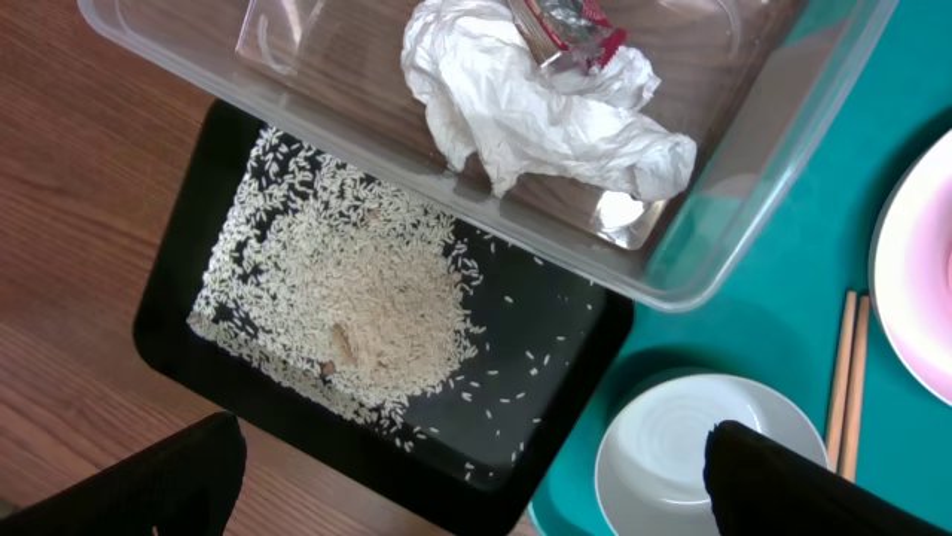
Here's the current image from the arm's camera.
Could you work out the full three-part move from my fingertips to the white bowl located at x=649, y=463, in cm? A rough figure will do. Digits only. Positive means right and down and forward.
(+11, +17, +15)

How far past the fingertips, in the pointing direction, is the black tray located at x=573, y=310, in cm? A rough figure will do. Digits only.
19

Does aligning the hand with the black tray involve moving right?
yes

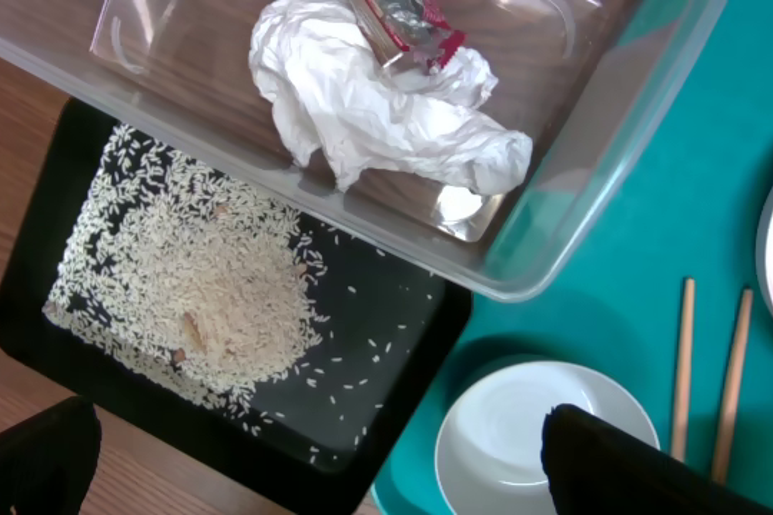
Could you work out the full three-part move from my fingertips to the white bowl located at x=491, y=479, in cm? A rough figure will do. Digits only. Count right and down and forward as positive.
(+11, +20, +14)

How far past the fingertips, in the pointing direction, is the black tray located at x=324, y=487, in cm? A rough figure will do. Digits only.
15

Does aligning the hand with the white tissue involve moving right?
yes

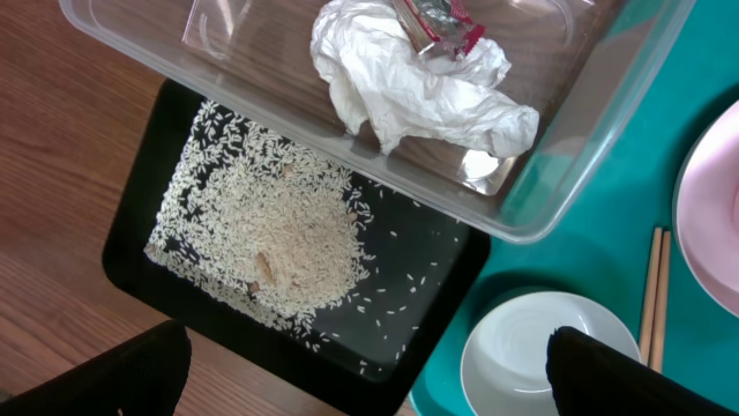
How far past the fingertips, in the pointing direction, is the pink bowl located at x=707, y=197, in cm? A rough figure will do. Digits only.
17

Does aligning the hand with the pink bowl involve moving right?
yes

